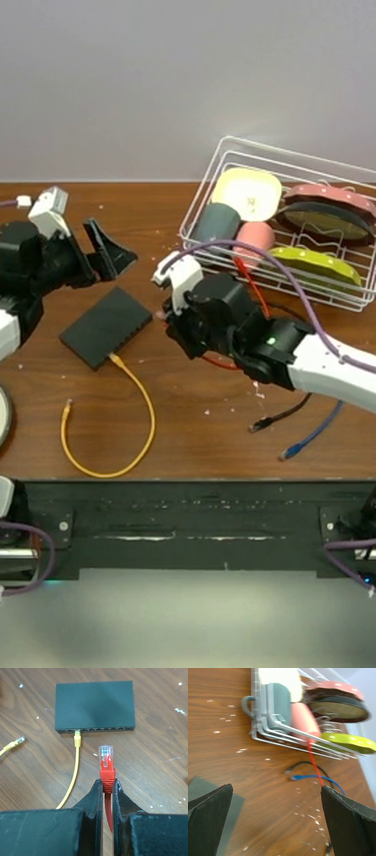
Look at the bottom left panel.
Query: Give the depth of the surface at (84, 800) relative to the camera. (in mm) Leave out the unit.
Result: 94
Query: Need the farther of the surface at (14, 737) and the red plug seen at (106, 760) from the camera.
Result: surface at (14, 737)
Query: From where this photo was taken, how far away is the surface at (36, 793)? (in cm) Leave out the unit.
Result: 32.0
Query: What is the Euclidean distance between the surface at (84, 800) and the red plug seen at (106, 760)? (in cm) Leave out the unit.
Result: 4.4
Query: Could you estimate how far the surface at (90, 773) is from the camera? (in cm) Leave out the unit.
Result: 31.5
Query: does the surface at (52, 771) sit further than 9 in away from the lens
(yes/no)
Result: yes
